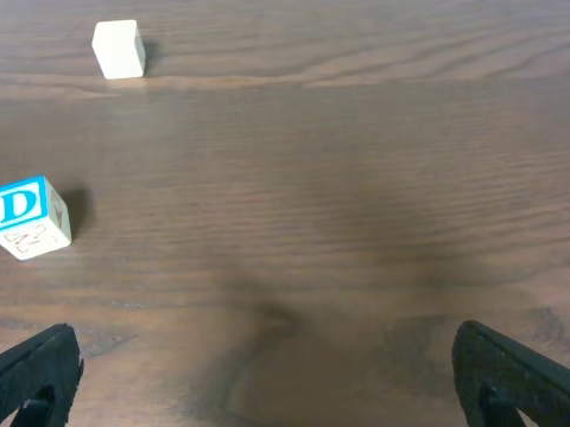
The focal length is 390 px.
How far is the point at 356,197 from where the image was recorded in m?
0.237

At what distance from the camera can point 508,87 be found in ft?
0.977

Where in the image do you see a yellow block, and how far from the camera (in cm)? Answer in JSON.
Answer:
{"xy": [116, 48], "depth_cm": 26.9}

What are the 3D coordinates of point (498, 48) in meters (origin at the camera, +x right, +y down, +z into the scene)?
(0.174, -0.136, 0.325)

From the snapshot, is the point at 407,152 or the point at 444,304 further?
the point at 407,152

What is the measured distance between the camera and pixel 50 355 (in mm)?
83

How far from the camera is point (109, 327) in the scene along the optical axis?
188mm

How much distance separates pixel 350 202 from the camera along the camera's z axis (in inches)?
9.26

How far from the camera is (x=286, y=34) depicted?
32.6 centimetres

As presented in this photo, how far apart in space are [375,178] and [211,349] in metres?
0.141

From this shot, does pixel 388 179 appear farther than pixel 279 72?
No

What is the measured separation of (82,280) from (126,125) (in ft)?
0.383

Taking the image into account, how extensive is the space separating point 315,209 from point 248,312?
7.3 cm

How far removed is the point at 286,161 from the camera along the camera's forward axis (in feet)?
0.822

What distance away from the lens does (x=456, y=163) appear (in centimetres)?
25.5

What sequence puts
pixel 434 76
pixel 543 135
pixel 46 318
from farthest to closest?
pixel 434 76
pixel 543 135
pixel 46 318

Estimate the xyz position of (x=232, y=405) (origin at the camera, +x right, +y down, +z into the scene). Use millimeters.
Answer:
(-24, 87, 173)

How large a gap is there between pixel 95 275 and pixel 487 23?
1.217ft
